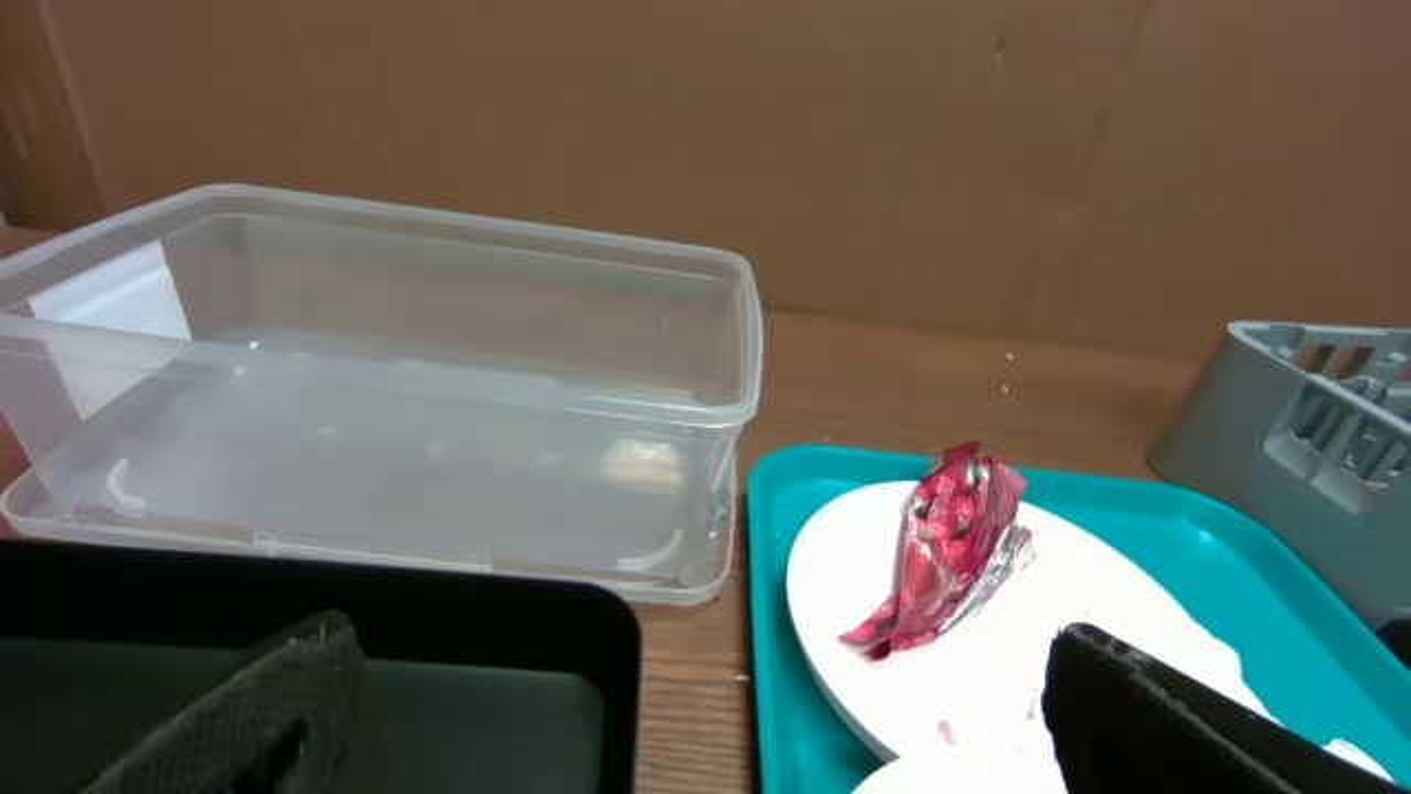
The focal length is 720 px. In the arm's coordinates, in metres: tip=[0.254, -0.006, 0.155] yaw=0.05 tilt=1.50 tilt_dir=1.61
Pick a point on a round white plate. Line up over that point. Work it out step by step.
Round white plate: pixel (843, 594)
Where the gripper would land: below the image
Offset right in the image ≈ 0.085 m
Offset up in the image ≈ 0.171 m
Image right, in the arm's axes = (cos(yaw), sin(yaw)) = (cos(0.05), sin(0.05)) = (0.999, 0.050)
Image up, in the arm's axes = (-sin(yaw), cos(yaw)) = (-0.050, 0.999)
Move = offset right × image right + offset up × image up = 0.085 × (0.999, 0.050) + 0.171 × (-0.050, 0.999) = (0.076, 0.175) m
Target = tip + move = (0.254, -0.006) + (0.076, 0.175) = (0.330, 0.169) m
Length of the move = √(0.076² + 0.175²) = 0.191 m
Already lined up (within 0.02 m)? 0.191 ≥ 0.02, so no
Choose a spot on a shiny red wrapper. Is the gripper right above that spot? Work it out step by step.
Shiny red wrapper: pixel (946, 554)
Where the gripper would land: below the image
Offset right in the image ≈ 0.131 m
Offset up in the image ≈ 0.186 m
Image right, in the arm's axes = (cos(yaw), sin(yaw)) = (cos(0.05), sin(0.05)) = (0.999, 0.050)
Image up, in the arm's axes = (-sin(yaw), cos(yaw)) = (-0.050, 0.999)
Move = offset right × image right + offset up × image up = 0.131 × (0.999, 0.050) + 0.186 × (-0.050, 0.999) = (0.122, 0.192) m
Target = tip + move = (0.254, -0.006) + (0.122, 0.192) = (0.376, 0.186) m
Length of the move = √(0.122² + 0.192²) = 0.227 m
Lined up (within 0.02 m)? 0.227 ≥ 0.02, so no
